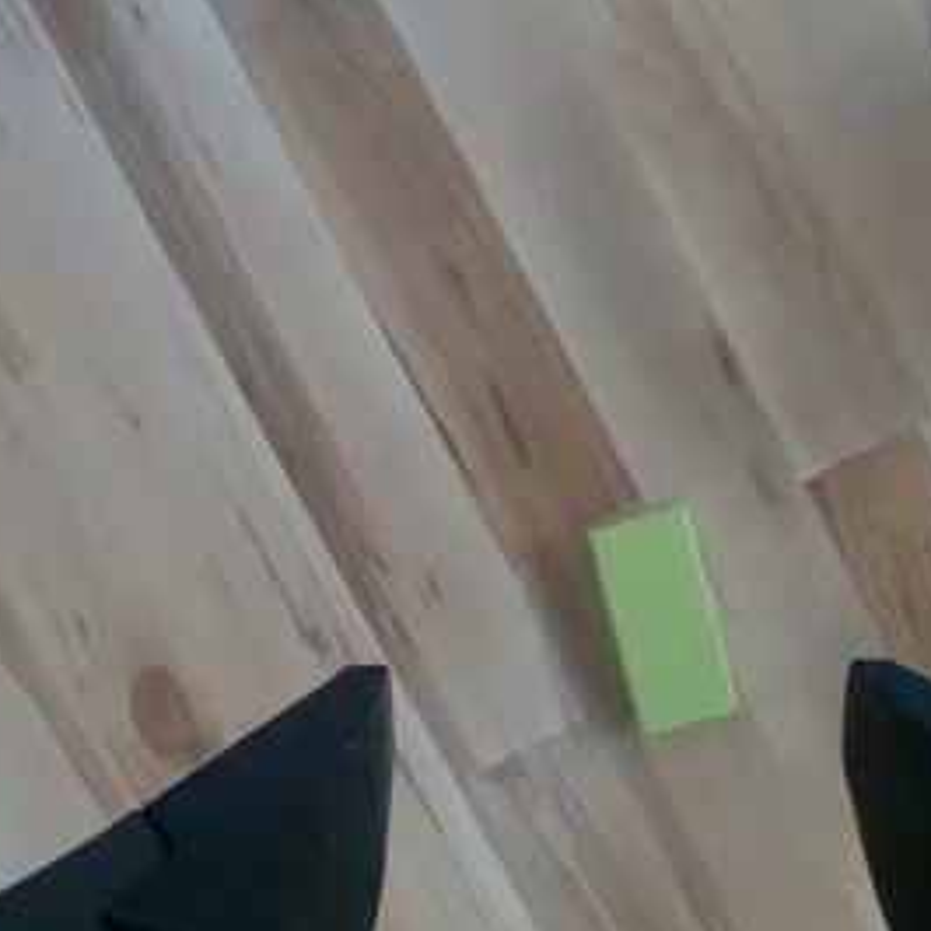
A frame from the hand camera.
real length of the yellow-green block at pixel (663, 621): 61 mm
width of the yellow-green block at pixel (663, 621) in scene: 31 mm
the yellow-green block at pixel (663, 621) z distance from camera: 323 mm
